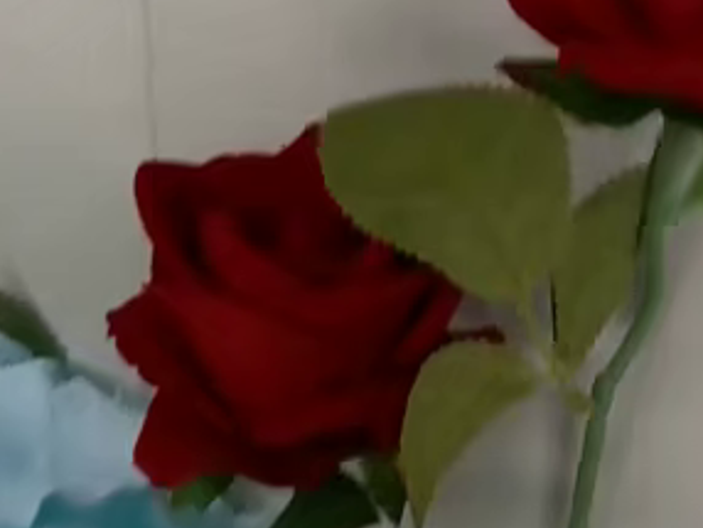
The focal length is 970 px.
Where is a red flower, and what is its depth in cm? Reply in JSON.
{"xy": [256, 320], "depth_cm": 19.3}
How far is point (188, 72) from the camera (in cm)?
25.8
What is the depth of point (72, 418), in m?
0.29
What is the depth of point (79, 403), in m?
0.29
